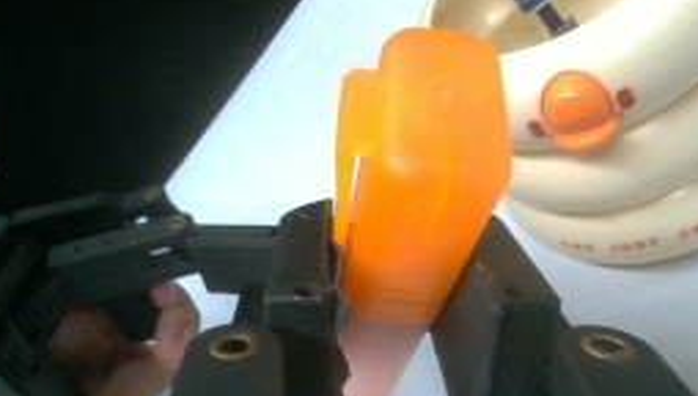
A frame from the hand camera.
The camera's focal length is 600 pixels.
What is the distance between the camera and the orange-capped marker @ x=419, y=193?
7.3 cm

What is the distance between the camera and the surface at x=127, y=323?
21.6 cm

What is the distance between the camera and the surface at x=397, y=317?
9.9 cm

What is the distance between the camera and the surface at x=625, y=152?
16.9 cm

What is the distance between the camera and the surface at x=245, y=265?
18.5 cm

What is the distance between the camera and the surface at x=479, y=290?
8.2 cm

